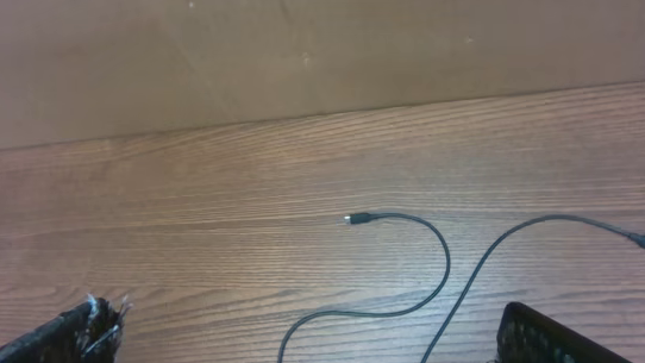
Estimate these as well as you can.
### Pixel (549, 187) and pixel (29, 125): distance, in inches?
31.4in

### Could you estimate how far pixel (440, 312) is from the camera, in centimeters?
43.5cm

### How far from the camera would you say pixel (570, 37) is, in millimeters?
434mm

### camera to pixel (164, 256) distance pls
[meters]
0.544m

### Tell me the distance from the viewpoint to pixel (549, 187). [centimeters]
46.5cm

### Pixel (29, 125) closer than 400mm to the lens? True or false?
false

